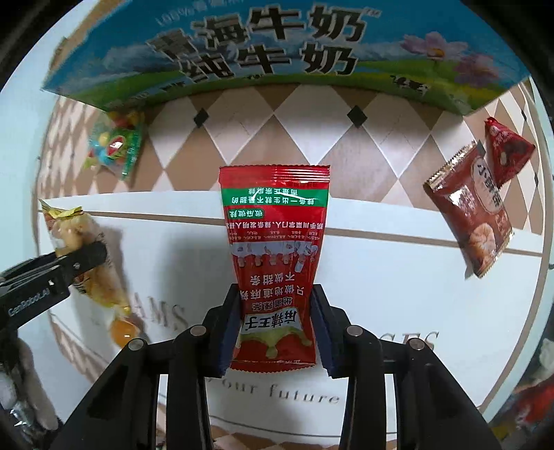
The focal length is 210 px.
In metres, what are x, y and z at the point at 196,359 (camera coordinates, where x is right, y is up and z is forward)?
(-0.027, -0.043, 0.060)

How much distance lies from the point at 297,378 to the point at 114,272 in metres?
0.255

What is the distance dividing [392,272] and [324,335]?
0.119 metres

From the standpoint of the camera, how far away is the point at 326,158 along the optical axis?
165 millimetres

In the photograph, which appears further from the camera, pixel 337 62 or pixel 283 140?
pixel 283 140

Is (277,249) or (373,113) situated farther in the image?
(373,113)

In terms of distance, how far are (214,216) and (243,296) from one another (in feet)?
0.343

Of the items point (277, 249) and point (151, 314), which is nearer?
point (277, 249)

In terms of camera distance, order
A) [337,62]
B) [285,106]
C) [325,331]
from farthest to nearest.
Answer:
1. [285,106]
2. [337,62]
3. [325,331]

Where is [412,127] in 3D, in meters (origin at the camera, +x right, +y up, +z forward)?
(0.125, 0.098, 0.147)

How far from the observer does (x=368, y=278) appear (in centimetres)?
16.8

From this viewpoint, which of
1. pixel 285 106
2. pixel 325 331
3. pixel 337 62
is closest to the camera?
pixel 325 331

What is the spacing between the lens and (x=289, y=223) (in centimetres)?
9.5

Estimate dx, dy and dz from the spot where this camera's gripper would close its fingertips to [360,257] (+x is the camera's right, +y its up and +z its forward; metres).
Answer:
(0.070, 0.017, 0.039)

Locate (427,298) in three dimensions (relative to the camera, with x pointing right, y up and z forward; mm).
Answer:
(145, -62, 159)

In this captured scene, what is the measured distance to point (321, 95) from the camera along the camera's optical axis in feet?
0.519

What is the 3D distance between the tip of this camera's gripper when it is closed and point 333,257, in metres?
0.066

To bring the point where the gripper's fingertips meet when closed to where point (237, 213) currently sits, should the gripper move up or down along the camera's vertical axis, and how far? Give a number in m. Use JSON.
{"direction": "up", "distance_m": 0.046}

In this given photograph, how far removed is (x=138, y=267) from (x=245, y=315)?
17.9 centimetres

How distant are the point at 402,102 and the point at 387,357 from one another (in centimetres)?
20.4

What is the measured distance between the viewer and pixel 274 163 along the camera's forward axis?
0.173 meters

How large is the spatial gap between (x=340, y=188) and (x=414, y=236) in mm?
78

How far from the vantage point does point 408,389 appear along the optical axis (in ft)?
0.151

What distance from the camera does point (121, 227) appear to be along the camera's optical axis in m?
0.211

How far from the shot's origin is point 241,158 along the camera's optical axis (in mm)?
177

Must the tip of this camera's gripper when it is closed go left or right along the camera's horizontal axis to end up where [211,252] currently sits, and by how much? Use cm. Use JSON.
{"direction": "left", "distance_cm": 6.0}

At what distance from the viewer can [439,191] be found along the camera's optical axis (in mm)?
146
